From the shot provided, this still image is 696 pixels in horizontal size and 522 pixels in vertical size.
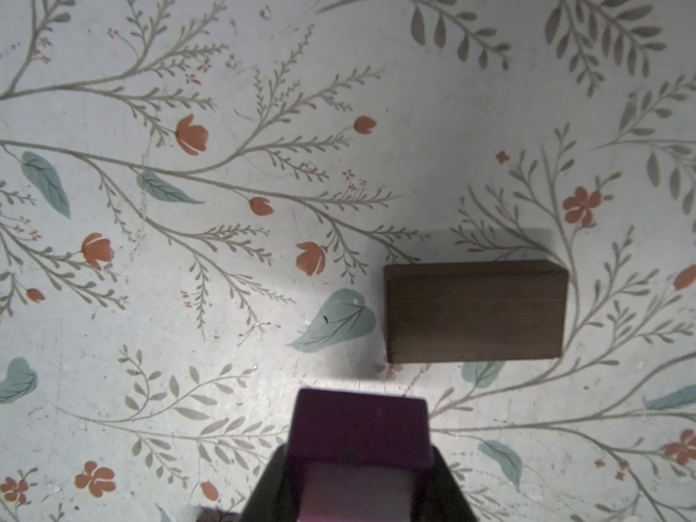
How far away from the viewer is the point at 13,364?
0.148 m

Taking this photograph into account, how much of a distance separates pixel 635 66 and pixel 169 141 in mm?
155

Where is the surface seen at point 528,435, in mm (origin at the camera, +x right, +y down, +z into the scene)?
(73, 66, 146)

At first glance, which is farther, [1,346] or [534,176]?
[1,346]

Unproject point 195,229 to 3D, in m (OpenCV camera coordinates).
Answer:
(-0.054, -0.011, 0.132)

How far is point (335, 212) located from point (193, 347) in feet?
0.240

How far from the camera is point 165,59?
0.120 metres

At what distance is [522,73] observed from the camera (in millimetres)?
116

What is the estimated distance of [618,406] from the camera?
14.1 centimetres

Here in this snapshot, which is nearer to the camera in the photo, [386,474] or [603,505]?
[386,474]

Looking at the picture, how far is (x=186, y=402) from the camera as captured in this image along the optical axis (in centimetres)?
14.9

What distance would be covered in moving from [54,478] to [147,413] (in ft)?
0.172

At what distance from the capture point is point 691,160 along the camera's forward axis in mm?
119

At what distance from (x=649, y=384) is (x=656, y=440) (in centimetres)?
2.5

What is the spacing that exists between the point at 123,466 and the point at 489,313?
0.158m

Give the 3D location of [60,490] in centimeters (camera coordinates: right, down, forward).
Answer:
(-12.1, 9.1, 16.1)

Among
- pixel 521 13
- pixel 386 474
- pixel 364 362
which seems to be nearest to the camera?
pixel 386 474

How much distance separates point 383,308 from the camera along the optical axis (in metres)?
0.136

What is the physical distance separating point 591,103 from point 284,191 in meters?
0.106

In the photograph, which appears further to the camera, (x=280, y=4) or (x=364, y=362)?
(x=364, y=362)

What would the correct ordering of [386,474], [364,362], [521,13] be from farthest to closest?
[364,362] > [521,13] > [386,474]

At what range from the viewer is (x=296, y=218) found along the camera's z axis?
0.426 ft

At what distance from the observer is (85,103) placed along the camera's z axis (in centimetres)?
12.4
